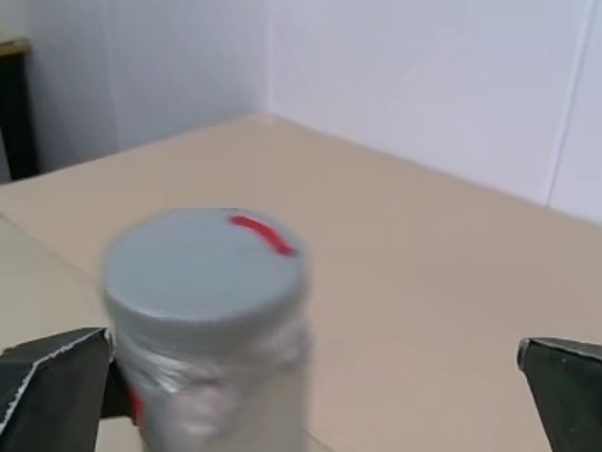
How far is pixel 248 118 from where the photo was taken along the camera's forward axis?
927mm

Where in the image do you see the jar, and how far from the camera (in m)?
[214,382], 0.144 m

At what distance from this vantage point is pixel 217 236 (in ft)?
0.52

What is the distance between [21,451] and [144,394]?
0.09 m

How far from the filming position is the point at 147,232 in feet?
0.53

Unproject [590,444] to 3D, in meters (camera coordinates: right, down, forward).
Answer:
(0.036, 0.027, 0.083)

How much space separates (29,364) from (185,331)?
65 millimetres

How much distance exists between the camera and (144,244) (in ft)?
0.51

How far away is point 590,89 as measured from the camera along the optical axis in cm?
63.7

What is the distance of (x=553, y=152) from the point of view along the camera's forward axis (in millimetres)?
674

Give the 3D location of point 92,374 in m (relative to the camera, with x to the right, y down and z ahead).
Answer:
(-0.029, 0.021, 0.092)

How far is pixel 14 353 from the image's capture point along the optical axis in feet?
0.26

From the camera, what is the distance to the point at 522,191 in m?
0.70

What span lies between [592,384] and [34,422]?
0.218ft
